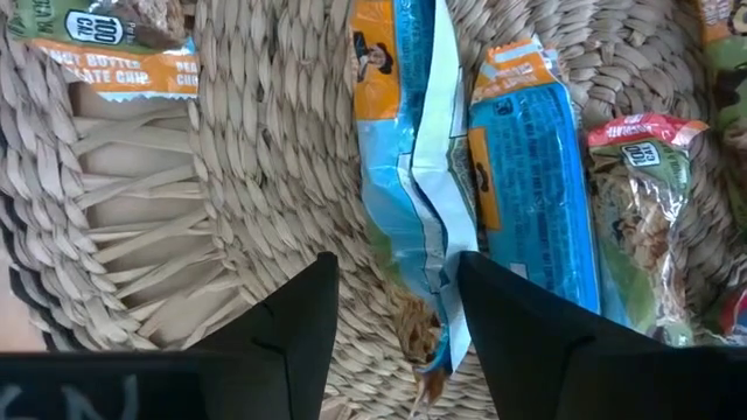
* **jaw tip to the blue bar at (409, 163) distance:** 0.032 m
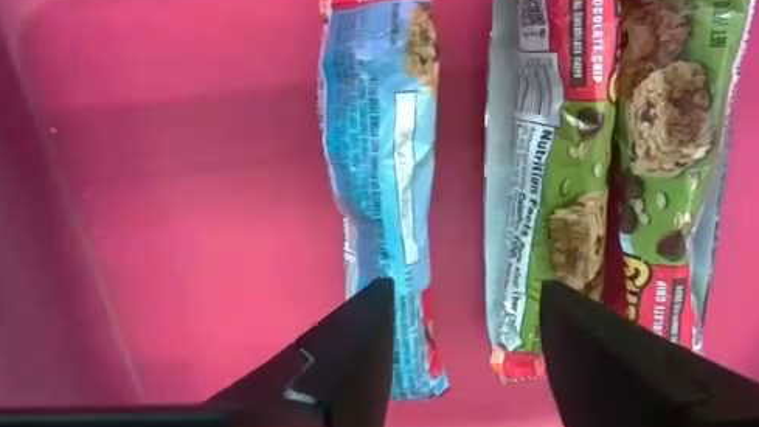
* **jaw tip to the blue-and-red bar distance:** 0.049 m
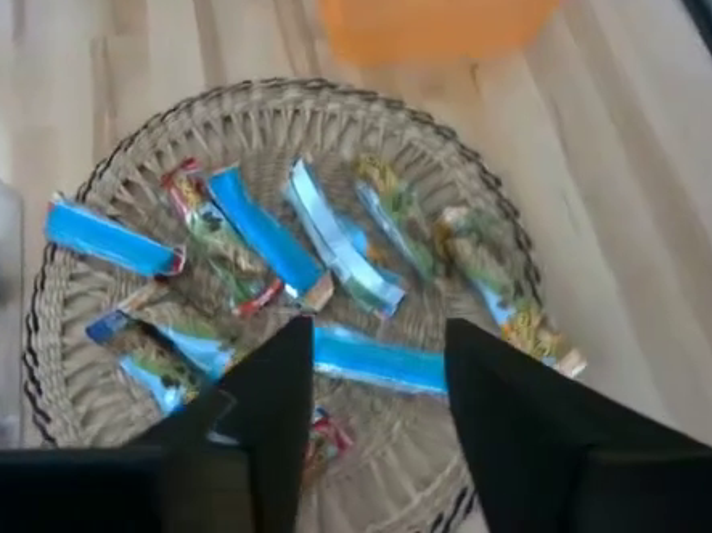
* **jaw tip to the blue bar distance:** 0.231 m
